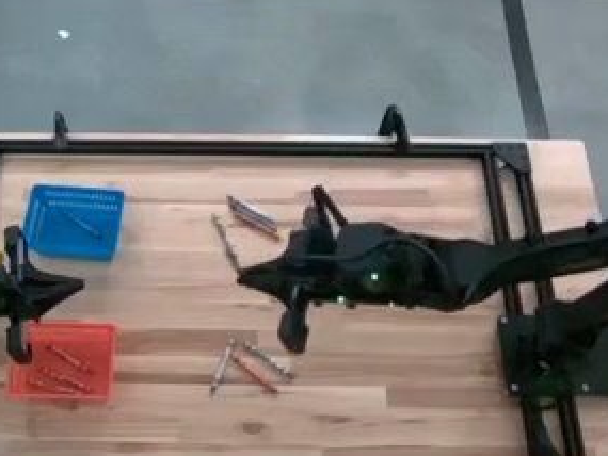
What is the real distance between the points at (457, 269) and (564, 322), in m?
0.253
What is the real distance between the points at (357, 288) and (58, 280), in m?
0.387
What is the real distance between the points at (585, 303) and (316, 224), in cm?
35.4
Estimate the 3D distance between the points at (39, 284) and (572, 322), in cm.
69.4
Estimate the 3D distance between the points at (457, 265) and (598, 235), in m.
0.139
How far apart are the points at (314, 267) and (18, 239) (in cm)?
40.0
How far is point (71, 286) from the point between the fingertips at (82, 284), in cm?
1.6
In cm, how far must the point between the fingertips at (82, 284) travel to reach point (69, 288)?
1.9
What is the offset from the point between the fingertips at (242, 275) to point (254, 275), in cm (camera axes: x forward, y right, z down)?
-1.9, 1.6, -0.1
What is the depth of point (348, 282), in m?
0.784
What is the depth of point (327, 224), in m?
0.867
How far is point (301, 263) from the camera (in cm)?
75.2
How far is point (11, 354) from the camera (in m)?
0.829
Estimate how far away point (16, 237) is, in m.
0.897
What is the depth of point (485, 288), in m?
0.737
